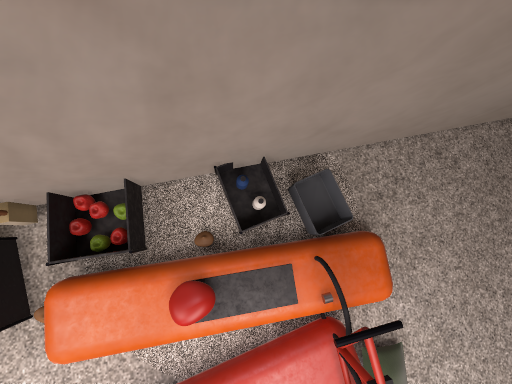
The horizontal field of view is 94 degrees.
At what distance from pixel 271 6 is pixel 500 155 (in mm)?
3034

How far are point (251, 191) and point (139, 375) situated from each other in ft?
5.341

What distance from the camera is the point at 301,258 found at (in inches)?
68.61

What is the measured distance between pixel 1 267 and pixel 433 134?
12.362ft

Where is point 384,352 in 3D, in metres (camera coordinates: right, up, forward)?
(1.004, -1.254, 1.862)

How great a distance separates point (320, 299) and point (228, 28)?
1.698m

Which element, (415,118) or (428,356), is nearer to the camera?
(415,118)

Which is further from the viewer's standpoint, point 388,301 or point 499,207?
point 499,207

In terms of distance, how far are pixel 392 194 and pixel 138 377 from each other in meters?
2.576

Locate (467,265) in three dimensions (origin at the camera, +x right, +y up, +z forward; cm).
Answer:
(193.7, -67.3, 218.2)

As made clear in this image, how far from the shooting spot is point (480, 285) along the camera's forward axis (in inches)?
85.18

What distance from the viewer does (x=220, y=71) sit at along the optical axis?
799mm

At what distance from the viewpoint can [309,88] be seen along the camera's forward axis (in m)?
1.032

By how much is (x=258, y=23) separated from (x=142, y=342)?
1.864 metres

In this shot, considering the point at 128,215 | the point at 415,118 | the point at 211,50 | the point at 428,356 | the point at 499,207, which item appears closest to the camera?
the point at 211,50

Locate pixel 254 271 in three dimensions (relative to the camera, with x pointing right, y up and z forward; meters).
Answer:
(-0.011, -0.559, 1.676)

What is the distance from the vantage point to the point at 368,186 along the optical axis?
2207 millimetres

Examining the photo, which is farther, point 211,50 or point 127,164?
point 127,164

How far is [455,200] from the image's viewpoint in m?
2.276

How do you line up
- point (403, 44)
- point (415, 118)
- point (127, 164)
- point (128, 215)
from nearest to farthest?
point (403, 44), point (127, 164), point (128, 215), point (415, 118)

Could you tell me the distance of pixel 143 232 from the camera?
191.2 cm

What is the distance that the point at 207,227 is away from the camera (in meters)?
1.998

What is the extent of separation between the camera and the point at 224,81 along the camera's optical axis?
85.7cm
